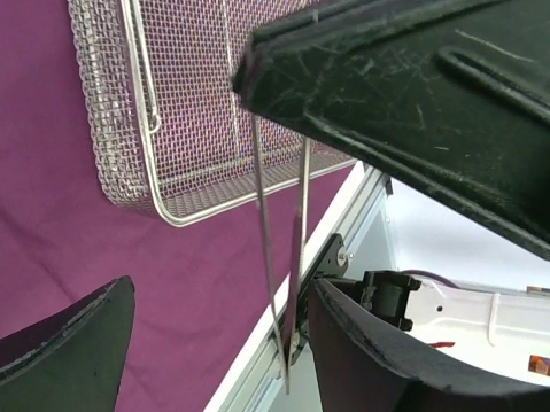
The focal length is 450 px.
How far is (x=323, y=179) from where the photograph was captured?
2.054 ft

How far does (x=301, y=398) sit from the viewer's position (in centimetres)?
61.7

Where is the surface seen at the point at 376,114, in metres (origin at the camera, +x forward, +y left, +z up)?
(0.092, -0.020, 0.018)

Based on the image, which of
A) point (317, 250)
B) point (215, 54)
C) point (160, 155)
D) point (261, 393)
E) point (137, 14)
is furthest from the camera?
point (317, 250)

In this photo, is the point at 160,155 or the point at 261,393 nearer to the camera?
the point at 160,155

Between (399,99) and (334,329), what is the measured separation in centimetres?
5.5

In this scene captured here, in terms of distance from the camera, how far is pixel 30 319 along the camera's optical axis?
0.925ft

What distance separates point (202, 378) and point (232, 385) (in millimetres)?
57

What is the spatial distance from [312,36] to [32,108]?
0.837 ft

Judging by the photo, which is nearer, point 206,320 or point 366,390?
point 366,390

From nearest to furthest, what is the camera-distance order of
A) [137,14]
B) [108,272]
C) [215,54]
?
1. [137,14]
2. [108,272]
3. [215,54]

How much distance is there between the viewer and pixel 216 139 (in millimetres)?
432

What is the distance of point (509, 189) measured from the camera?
4.07 inches

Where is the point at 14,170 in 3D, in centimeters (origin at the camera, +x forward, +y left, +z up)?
(27.0, 16.3, 2.3)

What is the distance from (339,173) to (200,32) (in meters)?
0.33

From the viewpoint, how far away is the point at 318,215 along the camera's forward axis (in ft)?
2.03

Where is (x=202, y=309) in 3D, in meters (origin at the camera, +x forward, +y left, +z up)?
(0.428, 0.070, -0.100)

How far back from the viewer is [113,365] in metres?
0.12

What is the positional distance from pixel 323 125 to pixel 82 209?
0.872 feet

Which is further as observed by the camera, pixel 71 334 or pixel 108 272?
pixel 108 272

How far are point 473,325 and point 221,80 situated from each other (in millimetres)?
354

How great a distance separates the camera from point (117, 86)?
28.2 centimetres

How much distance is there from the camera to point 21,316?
0.28 m
